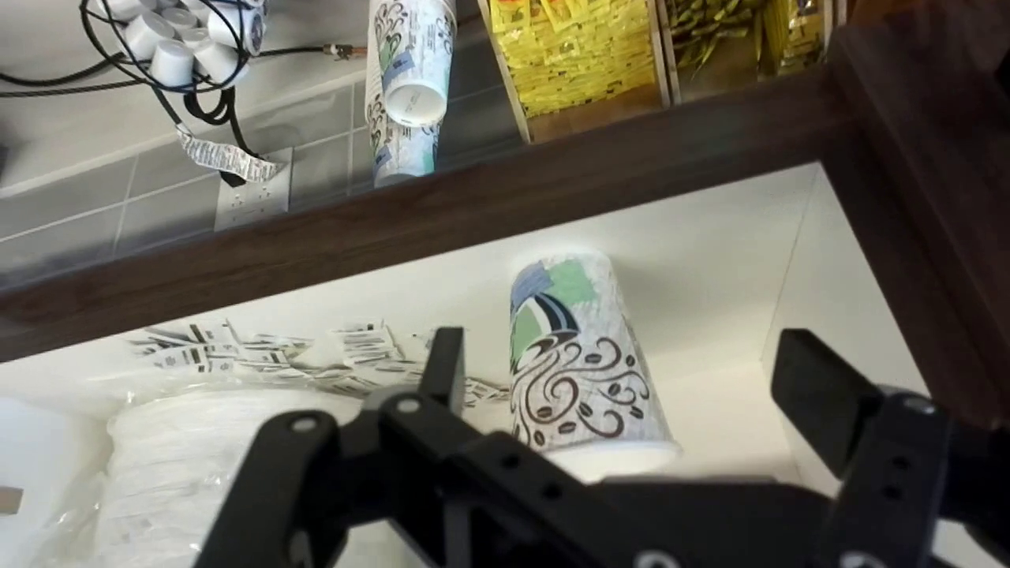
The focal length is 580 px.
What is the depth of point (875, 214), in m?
0.254
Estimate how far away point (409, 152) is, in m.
0.596
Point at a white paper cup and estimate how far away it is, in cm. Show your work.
Position in the image: (173, 56)
Edges: (171, 86), (173, 40)
Size in pixels = sqrt((173 - 171)**2 + (86 - 40)**2) = 46 px
True size ~ 5.1 cm
Distance = focal length * true size / size in pixels = 580 * 5.1 / 46 = 64.3 cm
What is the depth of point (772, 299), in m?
0.410
